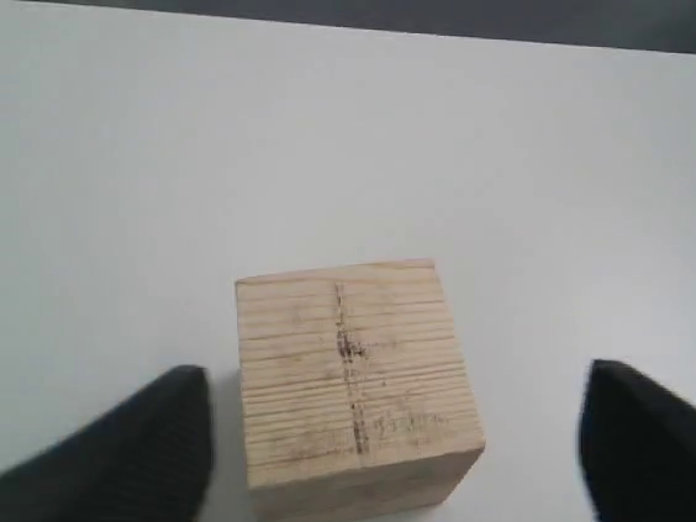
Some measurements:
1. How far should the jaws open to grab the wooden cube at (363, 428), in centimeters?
around 8.0 cm
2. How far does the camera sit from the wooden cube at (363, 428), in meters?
around 0.209 m
